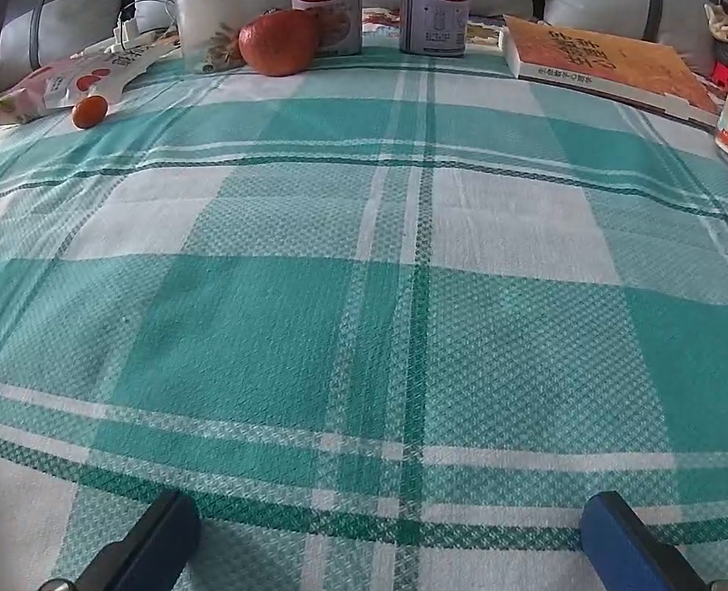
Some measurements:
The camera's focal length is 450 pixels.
How much distance separates the camera from the spot at pixel (121, 389) (centimetres)? Roughly is fine. Spell it out.

thirteen centimetres

Tell me if the spot at pixel (396, 550) is beyond 6 centimetres from the camera.

yes

Quick sanity check: the spot at pixel (357, 264) more than 20 centimetres out from the camera?

no

Is the spot at pixel (640, 428) at a shallower depth than the spot at pixel (523, 280)?

yes

